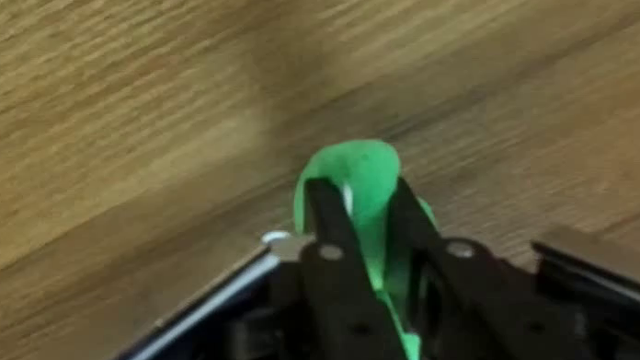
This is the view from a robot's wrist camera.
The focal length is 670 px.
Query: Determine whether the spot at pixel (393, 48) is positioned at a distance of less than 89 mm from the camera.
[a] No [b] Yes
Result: a
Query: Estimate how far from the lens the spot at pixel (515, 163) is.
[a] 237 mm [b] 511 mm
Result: a
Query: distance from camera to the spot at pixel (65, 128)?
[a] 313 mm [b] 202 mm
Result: b
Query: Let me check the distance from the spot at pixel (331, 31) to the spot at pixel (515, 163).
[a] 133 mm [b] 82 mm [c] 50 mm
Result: b
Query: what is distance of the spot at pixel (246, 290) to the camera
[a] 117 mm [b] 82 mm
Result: a
